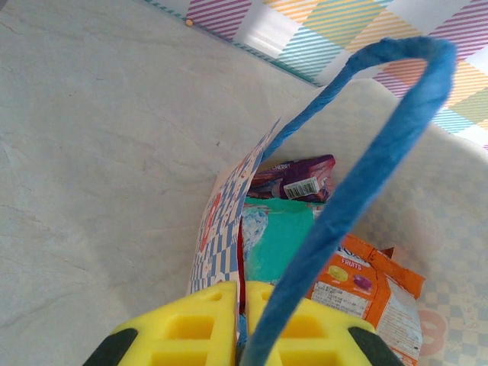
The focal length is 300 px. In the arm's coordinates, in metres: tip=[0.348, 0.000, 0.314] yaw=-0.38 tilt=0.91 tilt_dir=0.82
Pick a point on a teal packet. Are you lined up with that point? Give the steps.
Teal packet: pixel (278, 240)
Spot straight below the gripper: (133, 300)
Error right in the picture ≈ 0.096 m
Error up in the picture ≈ 0.048 m
Picture right, in the arm's axes = (cos(yaw), sin(yaw)) = (cos(-0.38), sin(-0.38)) = (0.929, -0.371)
Picture up, in the arm's axes = (-sin(yaw), cos(yaw)) = (0.371, 0.929)
Move = error right × picture right + error up × picture up = 0.096 × (0.929, -0.371) + 0.048 × (0.371, 0.929) = (0.107, 0.009) m
New position = tip + move = (0.348, 0.000) + (0.107, 0.009) = (0.455, 0.009) m
Length of the move = √(0.107² + 0.009²) = 0.107 m
Lined up (within 0.02 m)? 0.107 ≥ 0.02, so no
